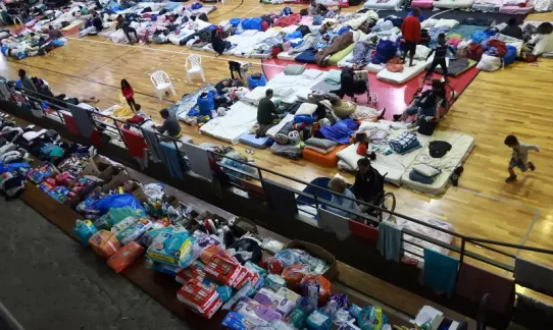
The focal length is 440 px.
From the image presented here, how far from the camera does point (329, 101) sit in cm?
1028

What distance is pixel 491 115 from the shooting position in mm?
9420

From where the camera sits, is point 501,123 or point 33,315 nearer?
point 33,315

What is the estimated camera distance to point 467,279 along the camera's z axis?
541cm

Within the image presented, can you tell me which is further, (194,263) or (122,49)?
(122,49)

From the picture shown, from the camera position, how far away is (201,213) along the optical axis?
7.77m

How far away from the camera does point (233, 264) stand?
205 inches

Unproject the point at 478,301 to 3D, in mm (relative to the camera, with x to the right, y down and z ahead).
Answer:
(2454, 1677, 5481)

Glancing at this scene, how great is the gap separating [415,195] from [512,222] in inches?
62.1

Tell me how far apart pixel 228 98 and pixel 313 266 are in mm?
6713

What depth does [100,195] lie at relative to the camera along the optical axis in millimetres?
7799

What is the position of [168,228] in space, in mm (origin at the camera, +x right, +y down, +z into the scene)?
(-1426, 844, 5809)

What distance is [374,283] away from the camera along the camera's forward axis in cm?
652

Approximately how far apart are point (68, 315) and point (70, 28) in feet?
67.1

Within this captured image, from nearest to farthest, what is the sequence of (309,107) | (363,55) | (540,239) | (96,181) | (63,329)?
(63,329), (540,239), (96,181), (309,107), (363,55)

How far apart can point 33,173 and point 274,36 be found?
9141mm

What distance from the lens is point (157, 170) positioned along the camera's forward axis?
9198mm

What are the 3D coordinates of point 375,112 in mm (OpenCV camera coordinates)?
(2238, -1182, 10182)

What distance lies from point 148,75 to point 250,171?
26.0ft

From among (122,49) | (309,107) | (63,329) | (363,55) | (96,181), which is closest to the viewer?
(63,329)

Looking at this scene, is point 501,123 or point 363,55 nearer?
point 501,123

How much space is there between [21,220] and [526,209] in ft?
25.6

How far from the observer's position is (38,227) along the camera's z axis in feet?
20.8
